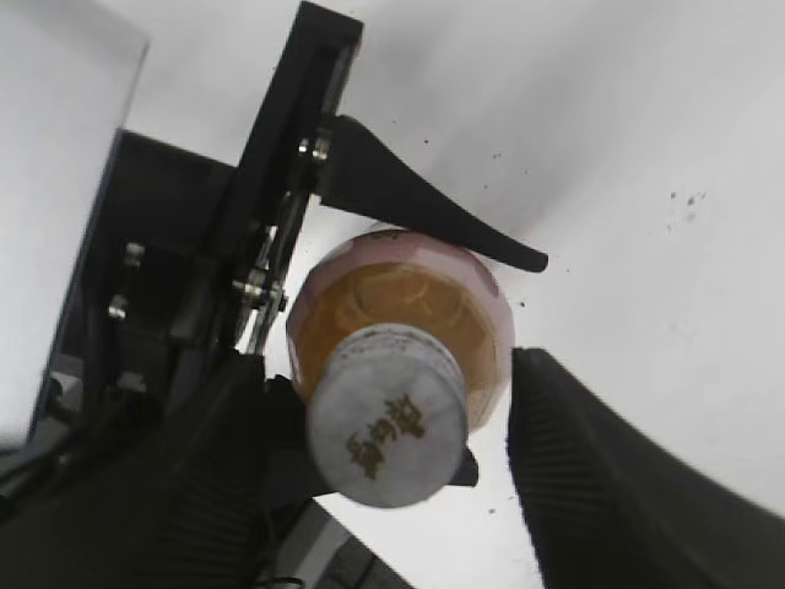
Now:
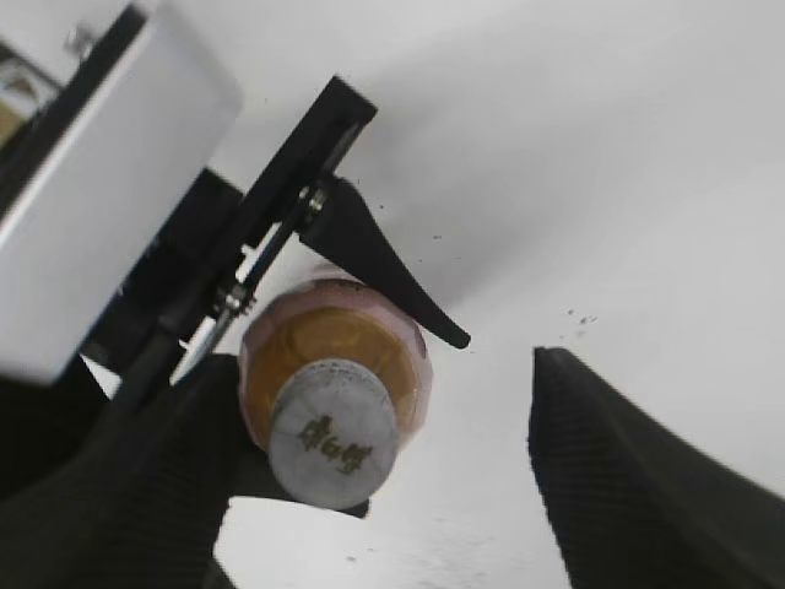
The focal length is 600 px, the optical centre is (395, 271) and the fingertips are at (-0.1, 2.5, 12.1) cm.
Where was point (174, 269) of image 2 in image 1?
[171, 274]
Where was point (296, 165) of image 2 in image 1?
[286, 116]
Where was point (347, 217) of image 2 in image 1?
[361, 160]
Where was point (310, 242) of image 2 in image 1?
[327, 199]
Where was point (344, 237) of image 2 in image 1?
[363, 183]
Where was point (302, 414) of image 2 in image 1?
[341, 401]
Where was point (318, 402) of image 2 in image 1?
[355, 385]
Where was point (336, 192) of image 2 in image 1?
[340, 134]
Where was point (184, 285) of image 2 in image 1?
[188, 287]
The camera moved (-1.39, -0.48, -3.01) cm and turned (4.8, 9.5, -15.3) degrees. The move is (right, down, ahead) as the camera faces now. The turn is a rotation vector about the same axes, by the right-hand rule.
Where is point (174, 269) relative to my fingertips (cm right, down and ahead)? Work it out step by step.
Match in image 1: (171, 274)
Lens distortion: small
Without the rotation = (171, 274) rotated by (-4.8, -9.5, 15.3) degrees = (51, 248)
Disparity in x = 51 - 174 = -123 px
Pixels from centre = 51 - 395 = -344 px
Depth = (focal length * move right - pixels from centre * move ahead) / disparity = (600 * (-1.39) - (-344) * (-3.01)) / (-123) = (-834 - 1035.44) / (-123) = -1869.44 / (-123) = 15.2 cm
Right of the camera = (x - centre x) * depth / focal length = (174 - 395) * 15.2 / 600 = -5.6 cm
Down from the camera = (y - centre y) * depth / focal length = (269 - 271) * 15.2 / 600 = -0.1 cm
Offset = (right, down, depth) - fingertips = (-5.6, -0.1, 15.2) - (-0.1, 2.5, 12.1) = (-5.5, -2.6, 3.1) cm
Between the fingers? no
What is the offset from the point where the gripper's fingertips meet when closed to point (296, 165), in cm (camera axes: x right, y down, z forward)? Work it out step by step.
Match in image 1: (286, 116)
Lens distortion: small
Without the rotation = (286, 116) rotated by (-4.8, -9.5, 15.3) degrees = (223, 126)
Disparity in x = 223 - 296 = -73 px
Pixels from centre = 223 - 395 = -172 px
Depth = (focal length * move right - pixels from centre * move ahead) / disparity = (600 * (-1.39) - (-172) * (-3.01)) / (-73) = (-834 - 517.72) / (-73) = -1351.72 / (-73) = 18.5 cm
Right of the camera = (x - centre x) * depth / focal length = (296 - 395) * 18.5 / 600 = -3.1 cm
Down from the camera = (y - centre y) * depth / focal length = (165 - 271) * 18.5 / 600 = -3.3 cm
Offset = (right, down, depth) - fingertips = (-3.1, -3.3, 18.5) - (-0.1, 2.5, 12.1) = (-3.0, -5.8, 6.4) cm
Between the fingers? no
